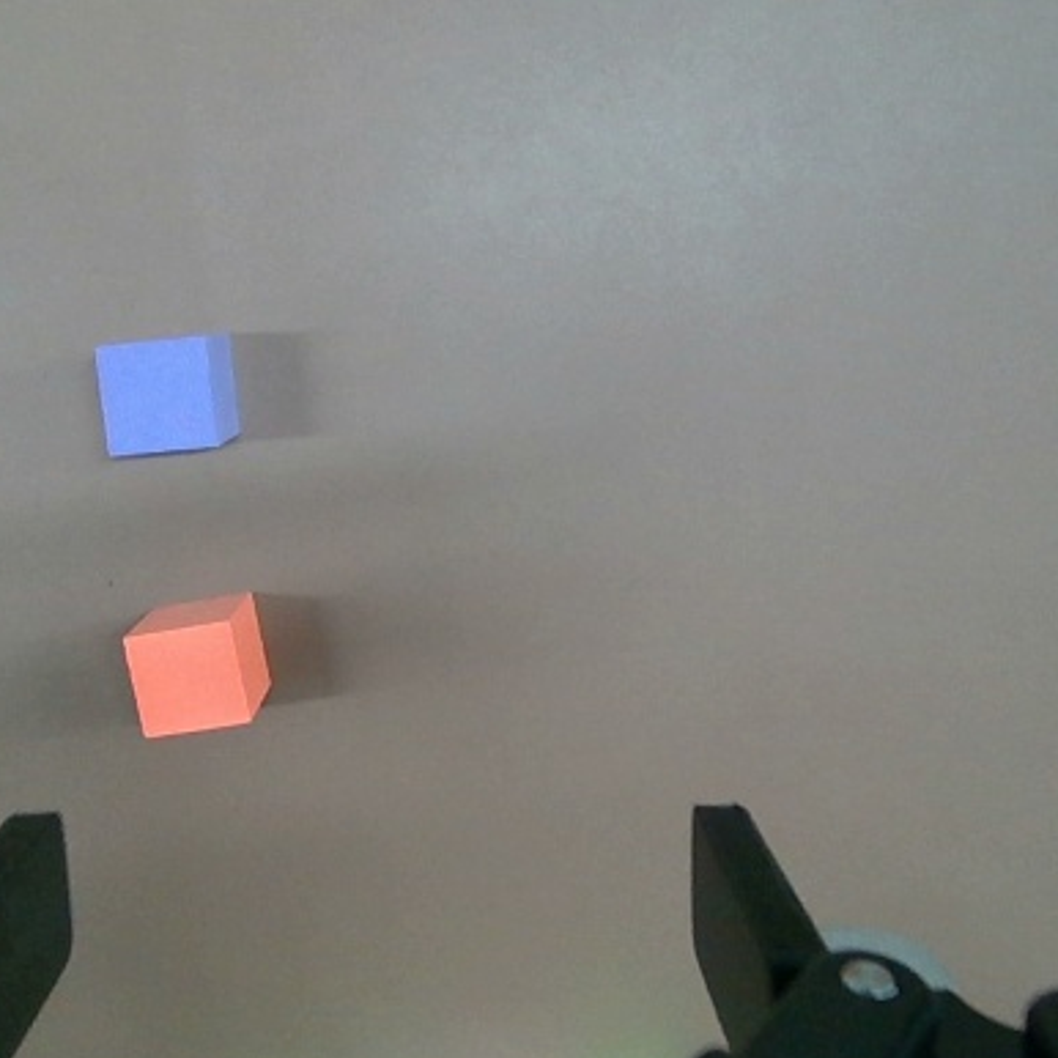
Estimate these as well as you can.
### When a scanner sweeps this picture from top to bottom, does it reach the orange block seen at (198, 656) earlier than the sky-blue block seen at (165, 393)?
no

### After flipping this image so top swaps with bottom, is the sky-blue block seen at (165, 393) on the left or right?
left

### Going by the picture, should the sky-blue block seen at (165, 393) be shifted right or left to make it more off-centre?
left

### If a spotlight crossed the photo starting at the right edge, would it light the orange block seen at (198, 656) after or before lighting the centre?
after

